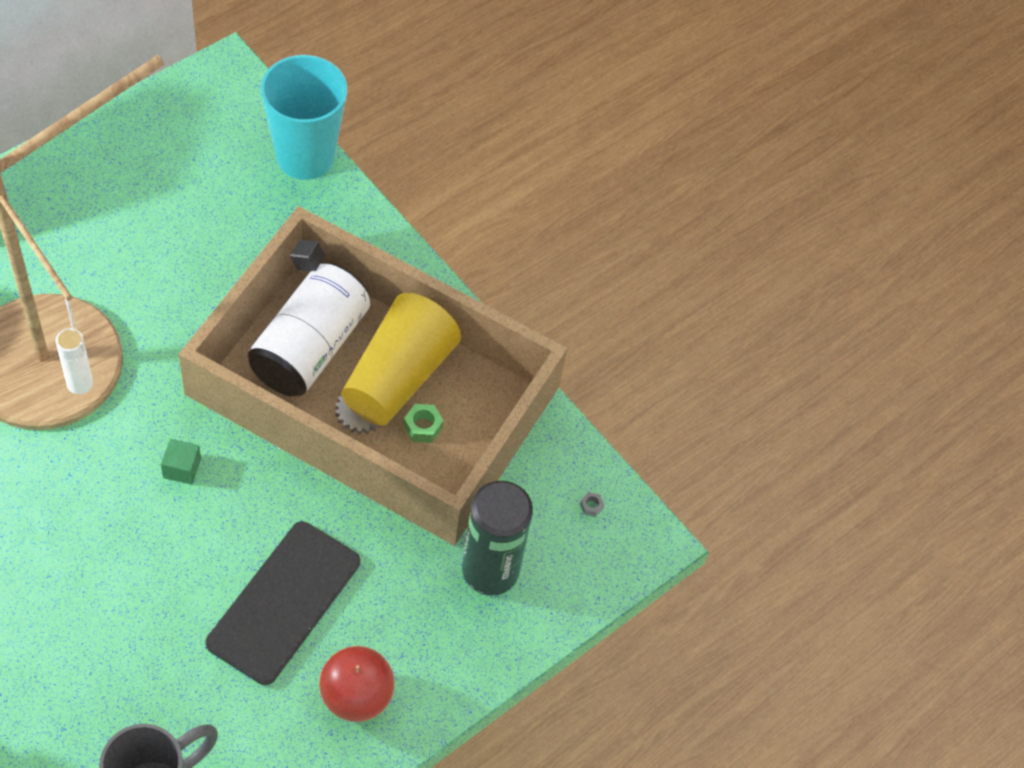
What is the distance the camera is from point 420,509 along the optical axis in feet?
5.297

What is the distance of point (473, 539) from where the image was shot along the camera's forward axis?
1536 mm

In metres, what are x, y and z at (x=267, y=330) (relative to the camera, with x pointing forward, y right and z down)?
(1.670, -0.230, -0.050)

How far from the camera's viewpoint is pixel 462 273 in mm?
2737

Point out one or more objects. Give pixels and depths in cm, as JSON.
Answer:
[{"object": "nut", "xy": [425, 414], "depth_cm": 169.2}, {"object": "can", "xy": [496, 537], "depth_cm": 150.6}]

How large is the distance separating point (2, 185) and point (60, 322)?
10.91 inches

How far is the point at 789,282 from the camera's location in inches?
109.55

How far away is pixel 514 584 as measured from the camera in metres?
1.616

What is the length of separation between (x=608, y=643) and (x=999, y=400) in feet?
2.431

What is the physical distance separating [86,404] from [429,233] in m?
1.167

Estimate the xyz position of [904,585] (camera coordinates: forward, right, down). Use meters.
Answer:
(2.534, 0.561, 0.288)

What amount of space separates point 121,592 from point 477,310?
41.8 centimetres

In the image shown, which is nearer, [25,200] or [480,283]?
[25,200]

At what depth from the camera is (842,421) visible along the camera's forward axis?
266.3 cm

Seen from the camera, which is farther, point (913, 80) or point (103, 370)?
point (913, 80)

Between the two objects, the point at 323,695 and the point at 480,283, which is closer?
the point at 323,695

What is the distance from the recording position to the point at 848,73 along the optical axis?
3.011 m

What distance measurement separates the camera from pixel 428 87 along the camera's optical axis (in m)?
2.916
